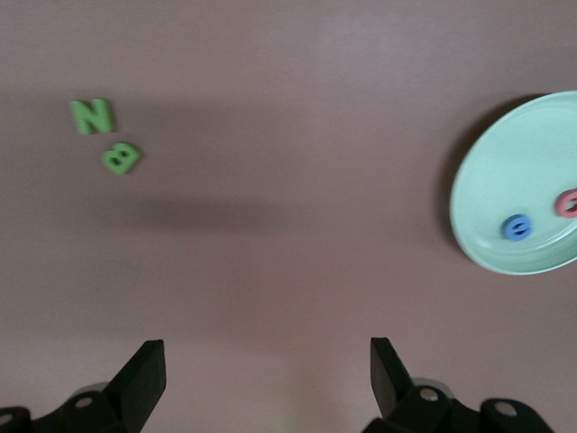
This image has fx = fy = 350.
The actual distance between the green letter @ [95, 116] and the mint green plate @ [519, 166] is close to 44 cm.
